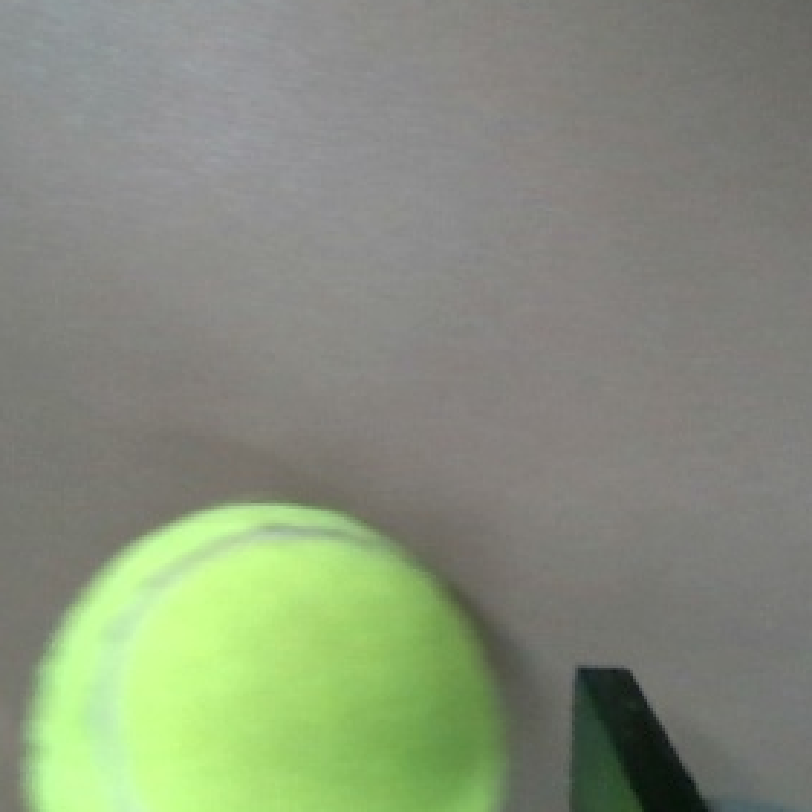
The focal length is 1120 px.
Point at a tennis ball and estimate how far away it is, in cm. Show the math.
Position in the image: (267, 758)
Opposite edges: (27, 739), (501, 739)
Size in the image = 501 − 27 = 474 px
Real size ≈ 8.4 cm
Distance from the camera = focal length × real size ÷ size in the image = 1120 × 8.4 ÷ 474 = 19.8 cm
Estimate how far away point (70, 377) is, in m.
0.206
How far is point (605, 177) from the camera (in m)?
0.198
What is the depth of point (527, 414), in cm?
19.7
